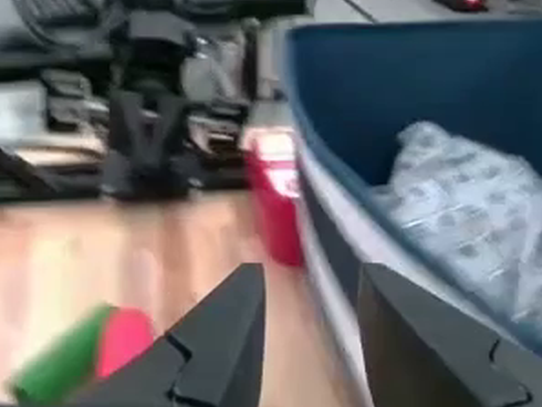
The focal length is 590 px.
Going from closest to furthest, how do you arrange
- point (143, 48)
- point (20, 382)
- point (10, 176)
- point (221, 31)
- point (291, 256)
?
point (20, 382), point (143, 48), point (291, 256), point (10, 176), point (221, 31)

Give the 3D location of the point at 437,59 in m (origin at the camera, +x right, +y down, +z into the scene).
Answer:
(0.149, -0.130, 0.535)

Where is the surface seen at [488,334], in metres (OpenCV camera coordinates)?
(0.028, 0.017, 0.077)

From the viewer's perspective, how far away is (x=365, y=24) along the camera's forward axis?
51.3 centimetres

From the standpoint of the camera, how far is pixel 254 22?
3.791ft

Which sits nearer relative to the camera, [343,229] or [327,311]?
[343,229]

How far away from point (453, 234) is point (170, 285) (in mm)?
300

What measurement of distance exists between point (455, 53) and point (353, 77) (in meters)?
0.10

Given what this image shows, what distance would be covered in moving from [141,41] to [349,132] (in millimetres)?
203

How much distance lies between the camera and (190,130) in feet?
1.79

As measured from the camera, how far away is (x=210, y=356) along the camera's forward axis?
0.226ft

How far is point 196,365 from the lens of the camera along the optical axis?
0.07m

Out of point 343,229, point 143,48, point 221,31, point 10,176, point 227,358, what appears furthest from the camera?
point 221,31

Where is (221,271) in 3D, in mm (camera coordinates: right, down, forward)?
(-53, 71, 633)

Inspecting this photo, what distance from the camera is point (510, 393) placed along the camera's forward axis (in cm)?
6.2

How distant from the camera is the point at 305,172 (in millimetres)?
399

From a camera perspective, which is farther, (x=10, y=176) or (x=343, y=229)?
(x=10, y=176)

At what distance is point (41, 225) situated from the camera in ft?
2.26

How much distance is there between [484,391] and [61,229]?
675 mm

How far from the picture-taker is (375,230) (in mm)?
284

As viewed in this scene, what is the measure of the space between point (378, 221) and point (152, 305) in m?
0.36

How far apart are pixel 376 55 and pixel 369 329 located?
459 millimetres

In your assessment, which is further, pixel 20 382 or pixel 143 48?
pixel 143 48
